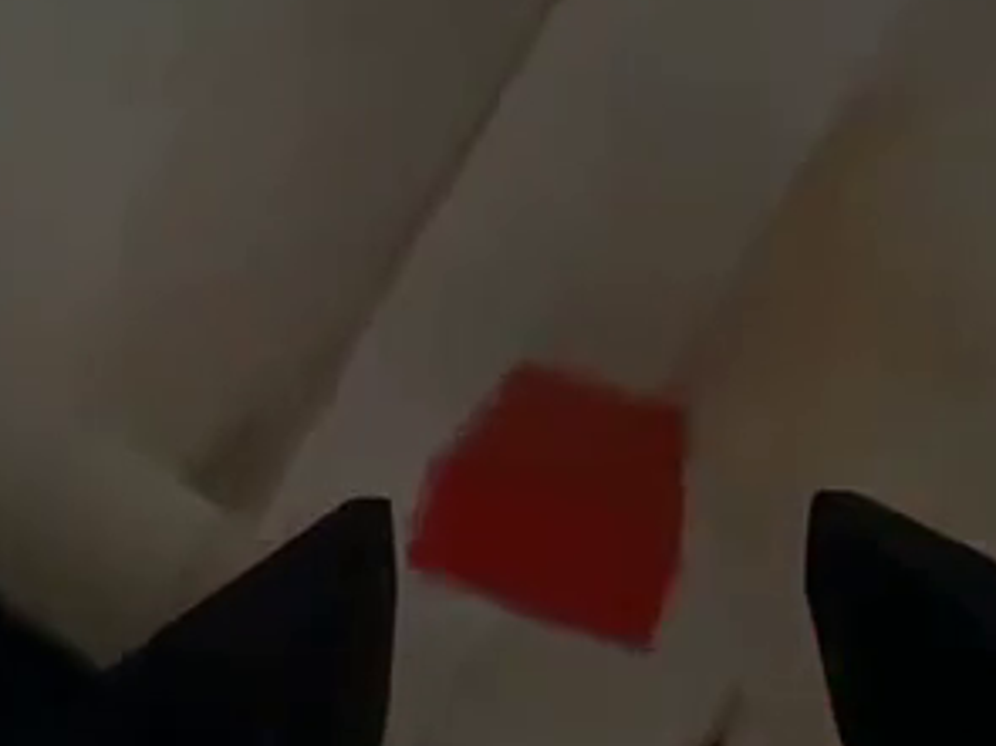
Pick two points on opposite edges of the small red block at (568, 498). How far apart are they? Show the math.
Real size: about 3.5 cm
Endpoints: (433, 461), (684, 530)
Size in pixels = sqrt((684 - 433)^2 + (530 - 461)^2) = 260 px
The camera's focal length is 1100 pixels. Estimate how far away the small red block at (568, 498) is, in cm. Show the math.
Depth = focal length * real size / size in pixels = 1100 * 3.5 / 260 = 14.8 cm
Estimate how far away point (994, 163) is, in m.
0.170
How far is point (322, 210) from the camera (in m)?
0.191
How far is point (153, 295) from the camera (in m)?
0.199
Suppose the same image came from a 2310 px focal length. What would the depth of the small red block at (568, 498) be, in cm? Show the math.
Depth = focal length * real size / size in pixels = 2310 * 3.5 / 260 = 31.1 cm
